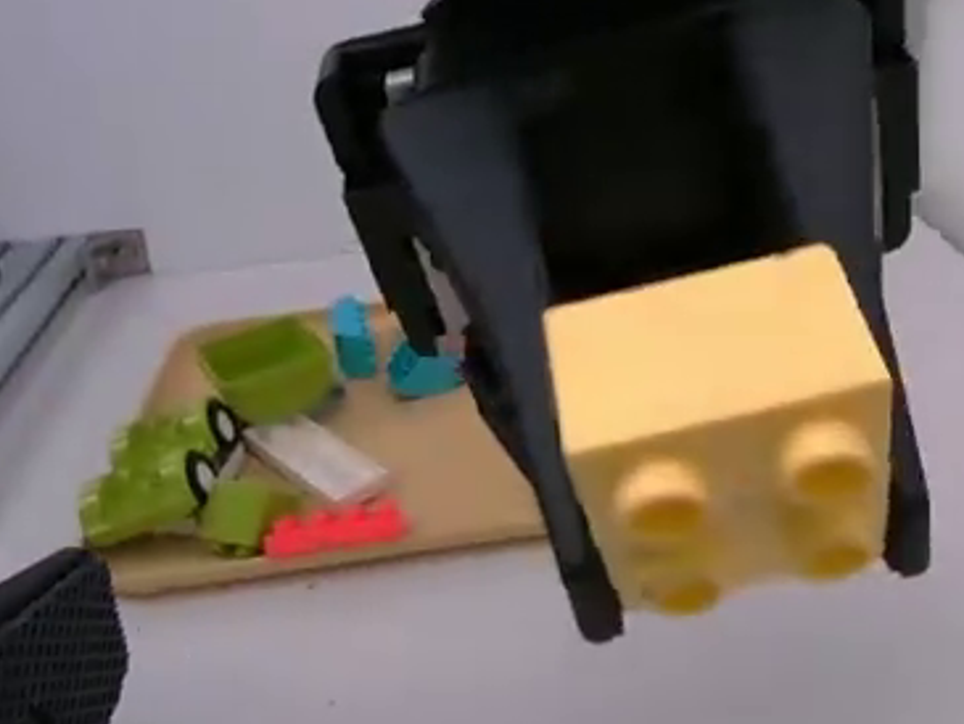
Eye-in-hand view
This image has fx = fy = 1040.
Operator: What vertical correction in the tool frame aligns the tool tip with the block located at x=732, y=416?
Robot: 0.01 metres up
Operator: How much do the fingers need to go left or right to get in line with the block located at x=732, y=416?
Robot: 0.01 metres right
